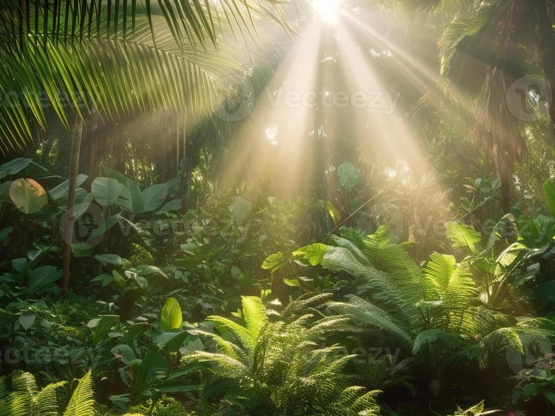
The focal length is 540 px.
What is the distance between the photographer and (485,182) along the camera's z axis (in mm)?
10712

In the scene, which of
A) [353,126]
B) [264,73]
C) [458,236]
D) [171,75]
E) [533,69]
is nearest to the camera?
[171,75]

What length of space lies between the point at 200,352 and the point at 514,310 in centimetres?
390

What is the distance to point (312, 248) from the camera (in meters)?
6.74

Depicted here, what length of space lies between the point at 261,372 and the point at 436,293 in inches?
87.2

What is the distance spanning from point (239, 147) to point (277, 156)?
1.66 meters

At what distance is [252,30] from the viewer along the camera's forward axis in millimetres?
6241

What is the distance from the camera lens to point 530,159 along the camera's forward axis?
14.1 m

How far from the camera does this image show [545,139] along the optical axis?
15.9 metres

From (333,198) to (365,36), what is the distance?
7.60 metres

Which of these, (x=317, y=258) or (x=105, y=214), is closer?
(x=317, y=258)

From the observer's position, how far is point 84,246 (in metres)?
7.32

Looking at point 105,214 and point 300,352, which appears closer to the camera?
point 300,352

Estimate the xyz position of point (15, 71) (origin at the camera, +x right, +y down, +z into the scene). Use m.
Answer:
(-1.41, -0.74, 3.12)

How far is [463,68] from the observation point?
8735 mm

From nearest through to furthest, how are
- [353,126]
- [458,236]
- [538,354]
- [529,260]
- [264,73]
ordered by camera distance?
[538,354] < [529,260] < [458,236] < [264,73] < [353,126]

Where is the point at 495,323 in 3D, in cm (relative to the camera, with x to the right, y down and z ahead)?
(206, 110, 485)

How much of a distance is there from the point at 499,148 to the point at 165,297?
19.5 feet

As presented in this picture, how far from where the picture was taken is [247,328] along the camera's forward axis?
178 inches

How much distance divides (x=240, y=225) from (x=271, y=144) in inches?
179

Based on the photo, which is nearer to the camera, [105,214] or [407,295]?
[407,295]

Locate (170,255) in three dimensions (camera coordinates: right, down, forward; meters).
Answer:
(-1.57, 0.72, 8.28)

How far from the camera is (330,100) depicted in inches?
599
